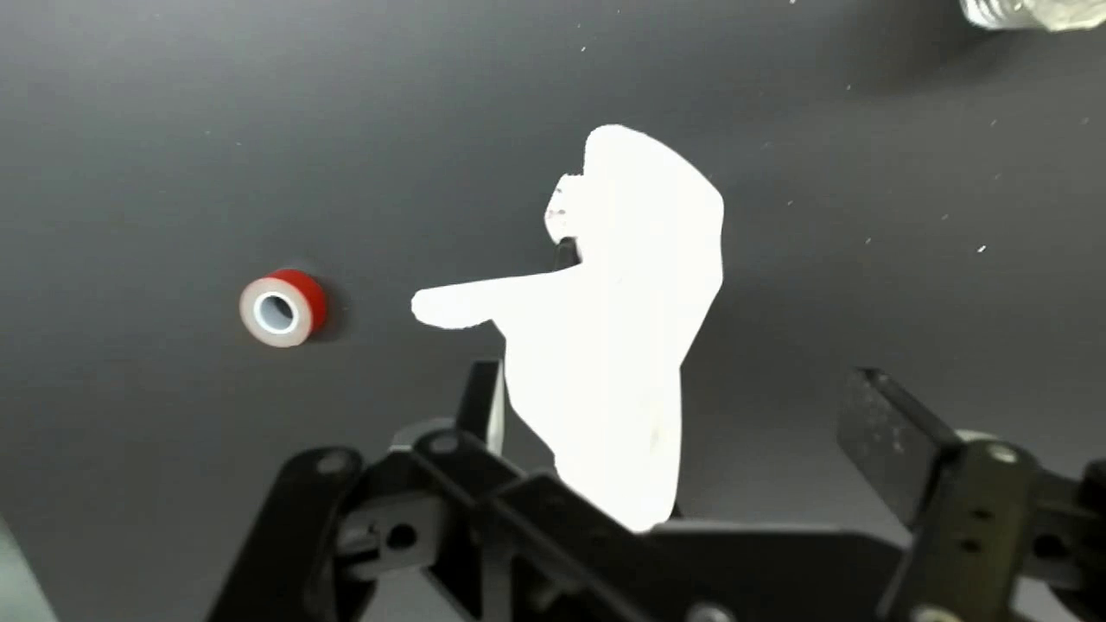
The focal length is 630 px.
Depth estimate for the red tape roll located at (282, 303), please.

462mm, roughly.

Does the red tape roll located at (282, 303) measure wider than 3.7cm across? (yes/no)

Yes

